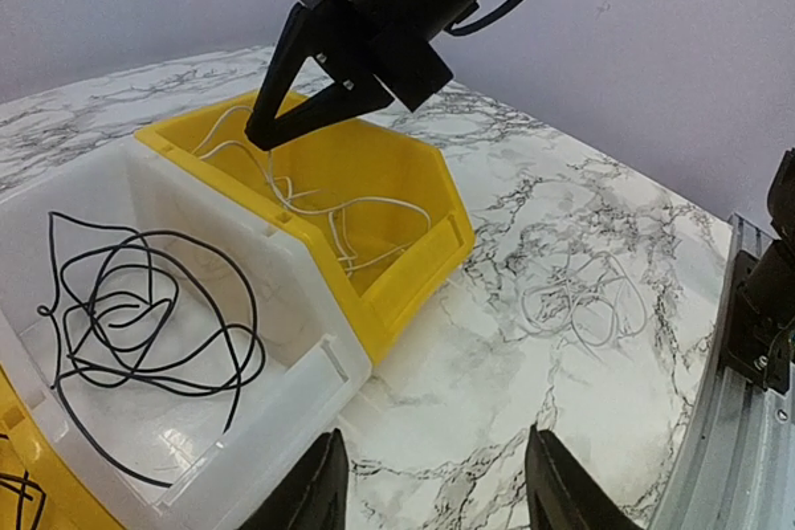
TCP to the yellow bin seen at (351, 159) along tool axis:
0.216 m
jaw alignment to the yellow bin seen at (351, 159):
0.054 m to the left, then 0.003 m up
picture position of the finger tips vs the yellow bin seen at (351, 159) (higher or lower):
Lower
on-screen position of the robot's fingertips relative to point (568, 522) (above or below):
Above
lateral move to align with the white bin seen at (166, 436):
0.120 m to the left
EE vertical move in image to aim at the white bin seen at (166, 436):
Down
